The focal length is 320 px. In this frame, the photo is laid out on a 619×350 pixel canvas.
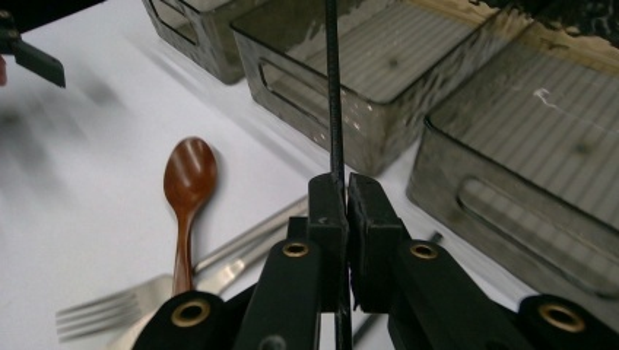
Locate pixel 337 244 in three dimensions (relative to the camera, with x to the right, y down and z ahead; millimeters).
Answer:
(7, 16, 74)

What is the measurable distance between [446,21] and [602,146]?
0.205 m

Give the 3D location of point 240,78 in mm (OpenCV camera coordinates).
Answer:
(-71, -100, 325)

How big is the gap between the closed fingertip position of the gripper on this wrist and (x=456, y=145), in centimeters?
8.7

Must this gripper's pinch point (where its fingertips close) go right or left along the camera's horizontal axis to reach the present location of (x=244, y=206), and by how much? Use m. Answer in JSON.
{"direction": "left", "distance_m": 0.058}

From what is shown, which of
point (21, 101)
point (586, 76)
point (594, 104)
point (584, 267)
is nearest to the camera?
point (584, 267)

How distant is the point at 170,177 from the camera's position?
0.242 metres

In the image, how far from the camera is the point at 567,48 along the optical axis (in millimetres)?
312

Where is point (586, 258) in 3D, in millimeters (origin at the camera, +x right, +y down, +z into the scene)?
(170, 52, 193)

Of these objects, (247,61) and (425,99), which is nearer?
(425,99)

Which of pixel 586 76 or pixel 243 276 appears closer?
pixel 243 276

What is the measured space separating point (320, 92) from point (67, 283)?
0.715 feet

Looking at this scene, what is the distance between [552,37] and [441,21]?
10.9cm

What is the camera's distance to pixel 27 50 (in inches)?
10.34

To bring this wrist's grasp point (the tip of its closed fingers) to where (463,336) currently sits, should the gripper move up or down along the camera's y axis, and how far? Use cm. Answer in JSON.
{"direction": "down", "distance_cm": 1.7}

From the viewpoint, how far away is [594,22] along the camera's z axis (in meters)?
0.288

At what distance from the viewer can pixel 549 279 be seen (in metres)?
0.171

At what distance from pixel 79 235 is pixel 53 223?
29mm

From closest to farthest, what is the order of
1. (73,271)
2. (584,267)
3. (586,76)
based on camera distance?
(584,267) < (73,271) < (586,76)

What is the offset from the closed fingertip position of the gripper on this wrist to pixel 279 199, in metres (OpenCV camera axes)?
(-0.031, 0.012, 0.129)

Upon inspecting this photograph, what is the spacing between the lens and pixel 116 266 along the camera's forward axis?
8.73 inches

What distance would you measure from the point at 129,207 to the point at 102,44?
0.265m

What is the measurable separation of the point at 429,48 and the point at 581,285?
25.7 centimetres

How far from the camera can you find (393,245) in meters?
0.073

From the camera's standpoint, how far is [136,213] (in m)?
0.245

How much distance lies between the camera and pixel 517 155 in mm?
245

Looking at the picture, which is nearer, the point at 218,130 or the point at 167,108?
the point at 218,130
